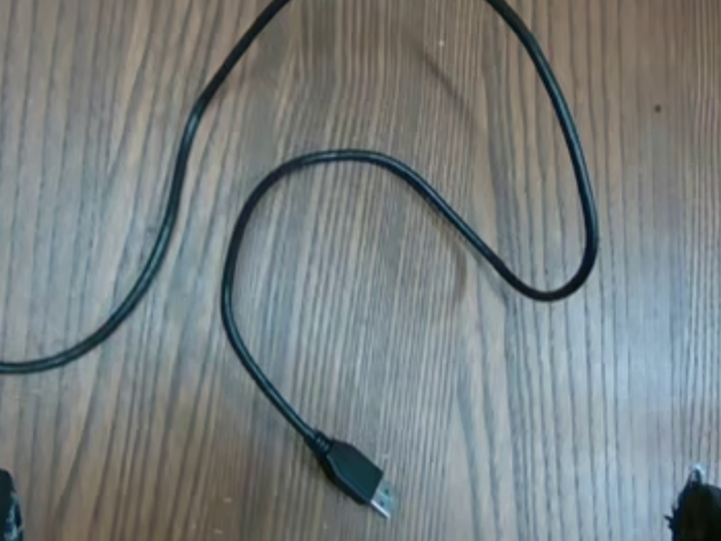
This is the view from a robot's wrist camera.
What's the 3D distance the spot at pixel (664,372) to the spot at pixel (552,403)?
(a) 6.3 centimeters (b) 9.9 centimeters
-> (a)
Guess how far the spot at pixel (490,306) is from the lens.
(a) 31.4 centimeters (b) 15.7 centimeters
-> (a)
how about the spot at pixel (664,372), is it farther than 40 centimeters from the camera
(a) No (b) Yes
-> (a)
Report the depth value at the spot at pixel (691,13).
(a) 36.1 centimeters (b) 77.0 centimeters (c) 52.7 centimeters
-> (a)
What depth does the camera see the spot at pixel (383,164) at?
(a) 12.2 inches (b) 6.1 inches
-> (a)
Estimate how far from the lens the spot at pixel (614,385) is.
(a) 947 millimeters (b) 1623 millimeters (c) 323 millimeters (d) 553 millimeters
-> (c)
